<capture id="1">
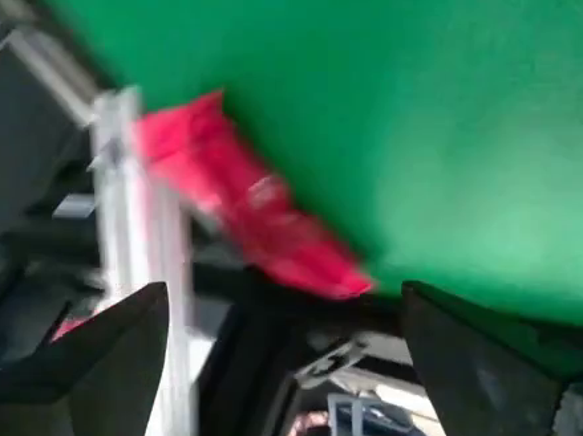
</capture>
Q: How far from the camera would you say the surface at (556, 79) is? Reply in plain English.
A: The picture puts the surface at (556, 79) at a depth of 7.6 centimeters.
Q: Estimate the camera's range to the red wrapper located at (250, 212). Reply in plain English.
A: From the viewpoint of this photo, the red wrapper located at (250, 212) is 12.4 centimeters away.
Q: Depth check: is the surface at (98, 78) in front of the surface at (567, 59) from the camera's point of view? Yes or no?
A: No.
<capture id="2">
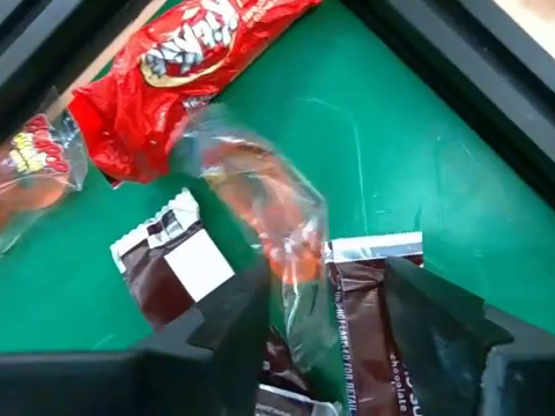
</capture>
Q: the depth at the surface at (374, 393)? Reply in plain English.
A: The surface at (374, 393) is at a depth of 10.5 centimeters.
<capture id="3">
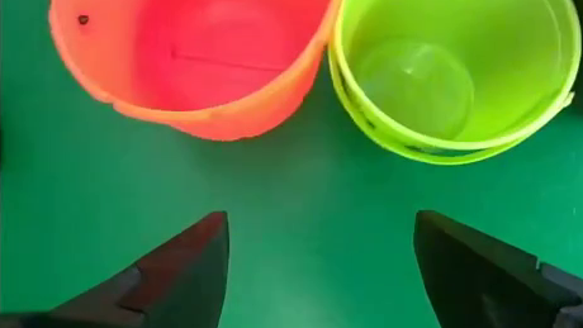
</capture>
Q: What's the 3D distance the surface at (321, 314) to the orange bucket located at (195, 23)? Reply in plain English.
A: The straight-line distance between the surface at (321, 314) and the orange bucket located at (195, 23) is 27.4 centimeters.
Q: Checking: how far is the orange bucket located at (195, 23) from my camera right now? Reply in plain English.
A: The orange bucket located at (195, 23) is at a depth of 36.8 centimeters.
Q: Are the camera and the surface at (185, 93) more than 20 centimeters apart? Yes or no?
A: Yes.
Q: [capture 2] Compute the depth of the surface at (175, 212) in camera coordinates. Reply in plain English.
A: The surface at (175, 212) has a depth from the camera of 12.3 centimeters.
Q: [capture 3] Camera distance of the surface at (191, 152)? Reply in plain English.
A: From the lens, the surface at (191, 152) is about 36.2 centimeters away.
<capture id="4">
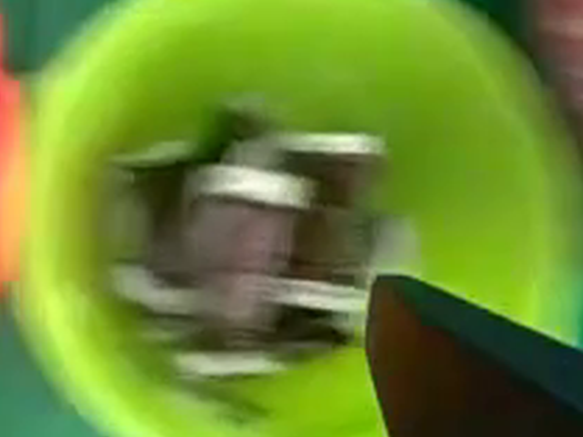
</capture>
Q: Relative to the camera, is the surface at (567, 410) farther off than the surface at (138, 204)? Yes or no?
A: No.
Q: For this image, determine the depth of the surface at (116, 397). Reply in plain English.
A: The estimated depth of the surface at (116, 397) from the camera is 25.3 centimeters.
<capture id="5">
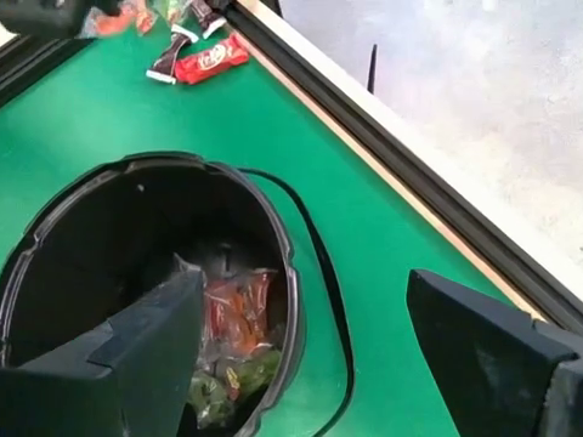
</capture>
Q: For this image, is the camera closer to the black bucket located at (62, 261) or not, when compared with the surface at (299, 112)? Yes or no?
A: Yes.
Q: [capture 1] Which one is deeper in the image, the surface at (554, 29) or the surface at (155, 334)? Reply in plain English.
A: Between the surface at (155, 334) and the surface at (554, 29), the object deeper in the scene is the surface at (155, 334).
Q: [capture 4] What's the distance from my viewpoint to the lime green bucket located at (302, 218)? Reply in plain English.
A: The depth at the lime green bucket located at (302, 218) is 33.0 centimeters.
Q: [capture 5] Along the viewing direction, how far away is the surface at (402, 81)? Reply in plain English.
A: The range from the camera to the surface at (402, 81) is 141.7 centimeters.
